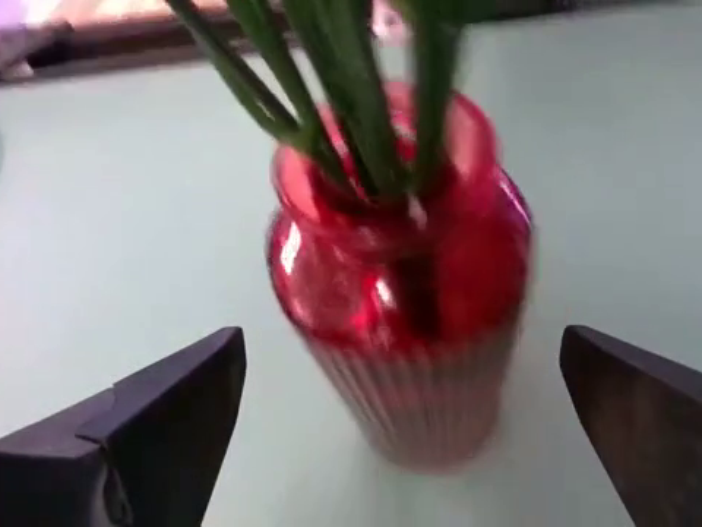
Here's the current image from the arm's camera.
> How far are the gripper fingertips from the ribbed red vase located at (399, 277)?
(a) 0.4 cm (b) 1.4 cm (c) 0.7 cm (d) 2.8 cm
(d)
